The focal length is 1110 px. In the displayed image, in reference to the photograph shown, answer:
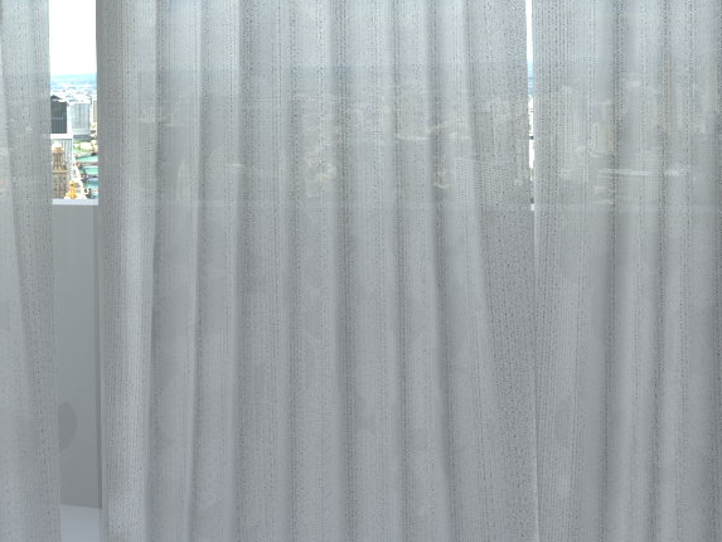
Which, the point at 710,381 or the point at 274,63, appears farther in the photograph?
the point at 274,63

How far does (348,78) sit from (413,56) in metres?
0.17

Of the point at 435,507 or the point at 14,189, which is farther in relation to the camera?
the point at 14,189

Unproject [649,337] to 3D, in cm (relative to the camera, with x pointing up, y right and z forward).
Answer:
(-14, 65, 261)

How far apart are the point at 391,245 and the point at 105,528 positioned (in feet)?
3.90

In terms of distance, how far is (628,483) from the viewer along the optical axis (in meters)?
2.69

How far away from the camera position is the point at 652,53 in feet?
8.31

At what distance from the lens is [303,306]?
2806 millimetres

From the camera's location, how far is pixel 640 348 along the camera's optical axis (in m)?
2.64

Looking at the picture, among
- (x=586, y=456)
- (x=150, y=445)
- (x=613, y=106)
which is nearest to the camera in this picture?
(x=613, y=106)

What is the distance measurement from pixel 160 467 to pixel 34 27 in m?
1.22

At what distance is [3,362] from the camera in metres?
3.10

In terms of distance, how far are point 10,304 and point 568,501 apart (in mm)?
1570

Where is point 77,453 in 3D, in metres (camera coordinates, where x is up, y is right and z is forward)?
(-0.51, -0.80, 3.21)

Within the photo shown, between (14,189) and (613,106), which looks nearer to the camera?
(613,106)

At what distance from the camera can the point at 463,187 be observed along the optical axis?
2.69 metres

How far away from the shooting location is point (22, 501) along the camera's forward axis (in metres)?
3.16

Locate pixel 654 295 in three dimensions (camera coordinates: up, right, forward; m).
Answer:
(-0.05, 0.66, 2.58)

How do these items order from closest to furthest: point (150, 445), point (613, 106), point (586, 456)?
point (613, 106) → point (586, 456) → point (150, 445)

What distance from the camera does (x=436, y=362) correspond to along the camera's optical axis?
8.96 feet

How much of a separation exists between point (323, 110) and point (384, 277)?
444 millimetres

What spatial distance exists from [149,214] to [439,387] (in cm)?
88

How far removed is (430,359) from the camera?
277 cm
